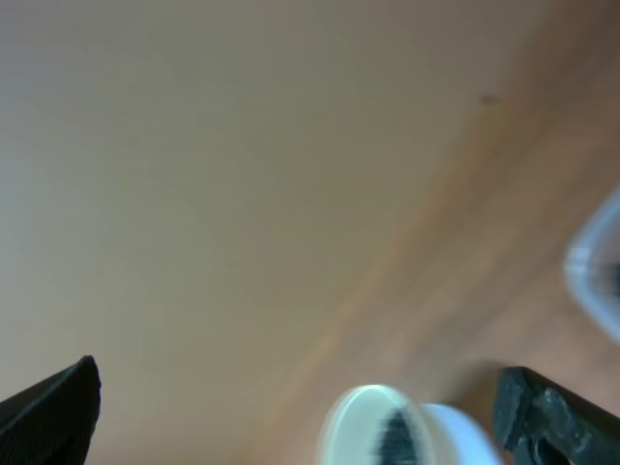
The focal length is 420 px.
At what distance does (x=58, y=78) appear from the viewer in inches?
17.67

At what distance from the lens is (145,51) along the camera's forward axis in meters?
0.451

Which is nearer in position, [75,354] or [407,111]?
[407,111]

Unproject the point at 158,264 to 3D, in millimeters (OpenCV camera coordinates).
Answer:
(-222, 46, 609)

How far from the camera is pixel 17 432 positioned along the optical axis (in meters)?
0.067

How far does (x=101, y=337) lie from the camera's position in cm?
66.6

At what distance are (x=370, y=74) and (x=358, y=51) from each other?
32 millimetres

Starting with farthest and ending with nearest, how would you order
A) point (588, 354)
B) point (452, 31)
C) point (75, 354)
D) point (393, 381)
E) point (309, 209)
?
point (75, 354) > point (309, 209) > point (393, 381) > point (452, 31) > point (588, 354)

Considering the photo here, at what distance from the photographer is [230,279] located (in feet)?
2.136

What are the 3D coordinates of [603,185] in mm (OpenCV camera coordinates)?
(268, -43, 384)

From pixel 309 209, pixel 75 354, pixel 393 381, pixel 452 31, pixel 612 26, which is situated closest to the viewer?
pixel 612 26

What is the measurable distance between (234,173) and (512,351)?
0.384 m

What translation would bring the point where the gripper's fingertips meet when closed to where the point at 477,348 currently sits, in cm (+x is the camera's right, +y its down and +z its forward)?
(18.1, 8.9, 35.6)

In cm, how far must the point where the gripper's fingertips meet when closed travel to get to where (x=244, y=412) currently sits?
83.1

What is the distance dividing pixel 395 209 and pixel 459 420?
0.309m

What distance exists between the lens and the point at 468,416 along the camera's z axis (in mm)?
436

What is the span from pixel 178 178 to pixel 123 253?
14.4cm

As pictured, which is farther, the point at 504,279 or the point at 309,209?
the point at 309,209

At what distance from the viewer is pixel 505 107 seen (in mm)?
520

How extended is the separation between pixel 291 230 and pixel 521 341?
13.15 inches

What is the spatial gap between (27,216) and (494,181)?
23.01 inches

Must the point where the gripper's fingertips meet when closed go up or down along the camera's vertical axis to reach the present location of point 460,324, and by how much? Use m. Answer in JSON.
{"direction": "down", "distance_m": 0.071}

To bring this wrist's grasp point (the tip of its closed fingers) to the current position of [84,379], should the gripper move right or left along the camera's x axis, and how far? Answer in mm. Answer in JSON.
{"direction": "left", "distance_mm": 46}

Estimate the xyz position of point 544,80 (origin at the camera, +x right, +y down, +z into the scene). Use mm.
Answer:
(267, -173, 478)

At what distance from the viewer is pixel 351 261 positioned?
0.676 metres

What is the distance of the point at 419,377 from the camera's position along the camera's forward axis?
1.680ft

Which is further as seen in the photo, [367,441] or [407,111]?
[407,111]
